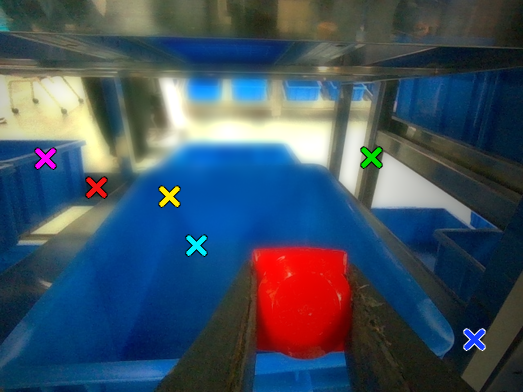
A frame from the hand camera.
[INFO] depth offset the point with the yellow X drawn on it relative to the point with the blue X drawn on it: 24.3 cm
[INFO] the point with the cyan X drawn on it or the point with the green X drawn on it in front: the point with the cyan X drawn on it
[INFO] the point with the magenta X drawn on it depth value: 84.5 cm
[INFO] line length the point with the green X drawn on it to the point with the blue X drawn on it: 70.9 cm
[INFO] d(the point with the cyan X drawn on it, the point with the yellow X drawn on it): 11.0 cm
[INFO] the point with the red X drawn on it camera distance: 107.3 cm
